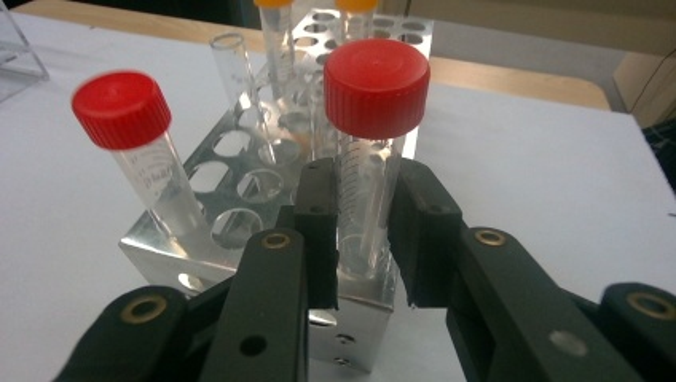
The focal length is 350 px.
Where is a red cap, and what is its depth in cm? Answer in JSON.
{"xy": [377, 69], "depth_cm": 5.5}
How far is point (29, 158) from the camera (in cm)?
26.0
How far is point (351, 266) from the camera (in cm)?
10.0
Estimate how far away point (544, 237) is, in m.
0.224
